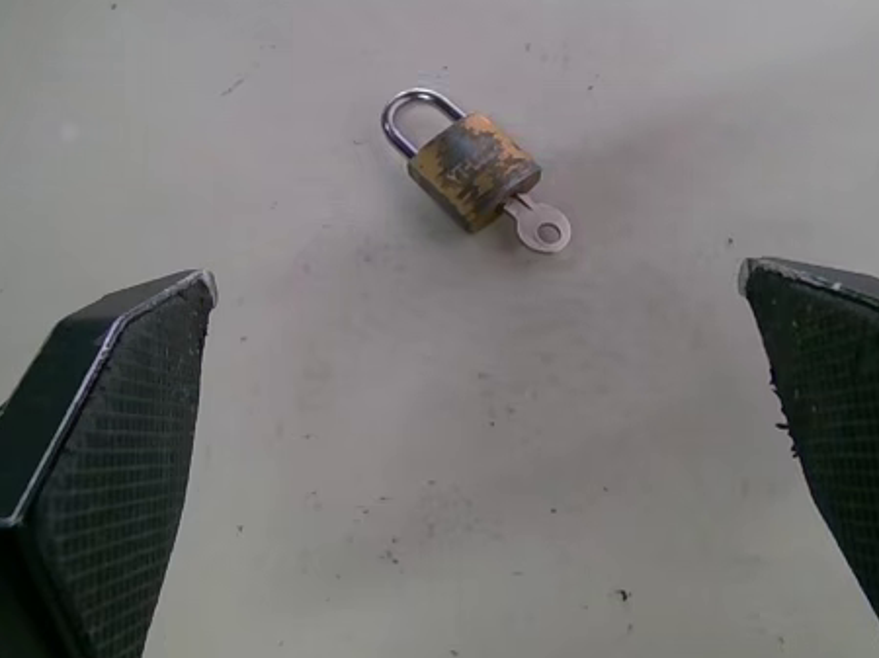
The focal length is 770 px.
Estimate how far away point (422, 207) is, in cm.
19.6
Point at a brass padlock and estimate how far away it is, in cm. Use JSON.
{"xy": [471, 168], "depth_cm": 18.5}
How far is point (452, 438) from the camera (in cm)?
16.6
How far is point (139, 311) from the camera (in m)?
0.078
